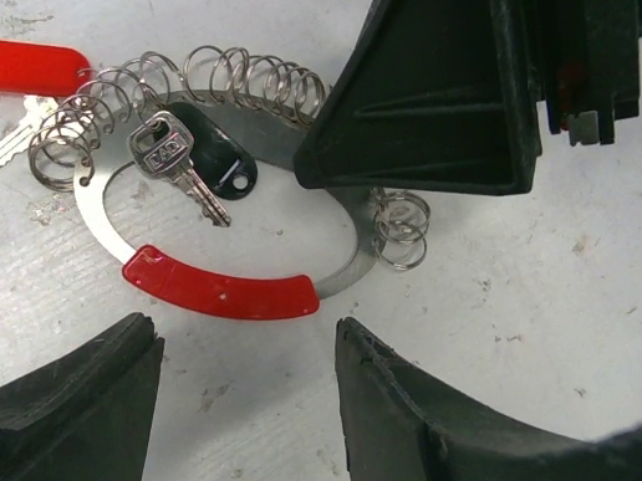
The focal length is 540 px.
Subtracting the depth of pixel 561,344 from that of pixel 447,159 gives -10cm.
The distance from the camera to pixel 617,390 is 28cm.
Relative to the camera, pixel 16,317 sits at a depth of 20cm.
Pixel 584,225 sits 28cm from the camera.
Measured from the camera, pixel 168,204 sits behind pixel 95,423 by 13cm.
